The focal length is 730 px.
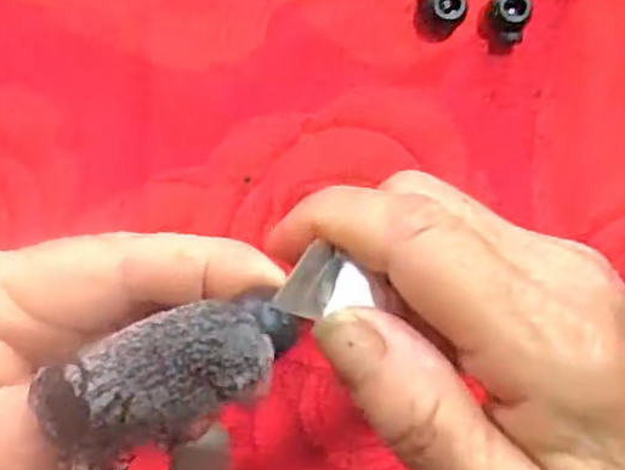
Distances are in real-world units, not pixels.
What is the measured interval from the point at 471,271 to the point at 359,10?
14.8 cm

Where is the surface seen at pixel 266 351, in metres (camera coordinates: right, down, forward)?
(-0.009, 0.023, 0.145)

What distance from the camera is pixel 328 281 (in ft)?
0.533

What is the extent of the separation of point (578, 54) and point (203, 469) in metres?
0.200

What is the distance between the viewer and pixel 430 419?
0.488 ft

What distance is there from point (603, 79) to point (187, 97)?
0.153 m

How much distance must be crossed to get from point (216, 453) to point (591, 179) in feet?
0.562

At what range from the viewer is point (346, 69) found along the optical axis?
0.875 ft

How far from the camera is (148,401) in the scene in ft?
0.482

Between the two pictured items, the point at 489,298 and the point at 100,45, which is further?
the point at 100,45

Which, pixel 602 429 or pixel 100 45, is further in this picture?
pixel 100 45

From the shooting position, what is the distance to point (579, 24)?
0.899 ft

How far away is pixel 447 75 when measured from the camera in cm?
27.2

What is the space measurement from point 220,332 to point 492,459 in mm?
60

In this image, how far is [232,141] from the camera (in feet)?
0.859

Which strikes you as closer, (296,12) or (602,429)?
(602,429)

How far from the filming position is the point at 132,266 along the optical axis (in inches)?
6.36

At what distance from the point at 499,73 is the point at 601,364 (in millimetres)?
157

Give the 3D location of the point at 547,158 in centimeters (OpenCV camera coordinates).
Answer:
(8.6, -2.8, 27.3)

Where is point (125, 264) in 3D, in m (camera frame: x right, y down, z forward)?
(-0.042, 0.006, 0.162)

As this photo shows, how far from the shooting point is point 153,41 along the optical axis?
0.258 m
